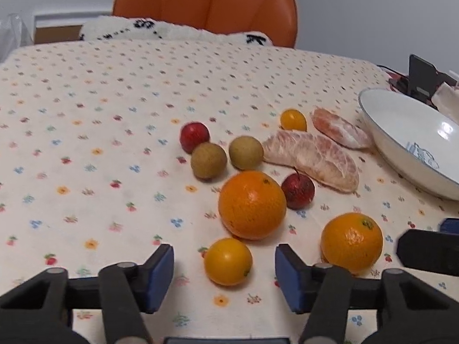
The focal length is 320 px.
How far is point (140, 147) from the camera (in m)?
0.250
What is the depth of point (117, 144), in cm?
24.6
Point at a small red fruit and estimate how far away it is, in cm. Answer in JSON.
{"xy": [194, 134], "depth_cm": 24.5}
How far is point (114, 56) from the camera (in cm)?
39.4
